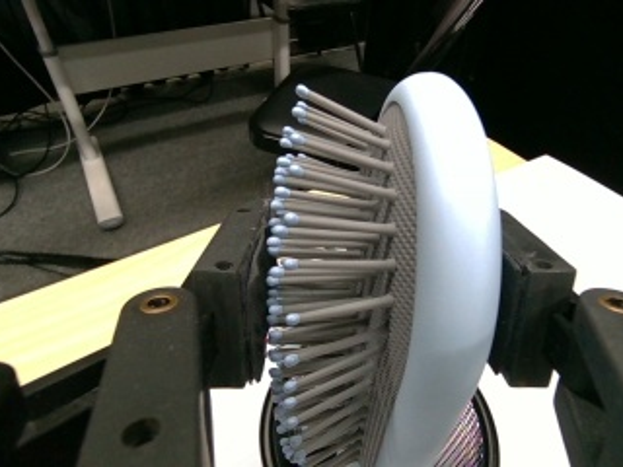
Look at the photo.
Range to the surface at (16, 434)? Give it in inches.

approx. 2.3 inches

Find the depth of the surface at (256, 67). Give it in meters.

approx. 2.085 meters

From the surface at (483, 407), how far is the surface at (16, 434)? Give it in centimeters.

approx. 15.7 centimeters

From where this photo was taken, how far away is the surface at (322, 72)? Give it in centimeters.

approx. 107.8 centimeters

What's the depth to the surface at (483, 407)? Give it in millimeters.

approx. 163 millimeters

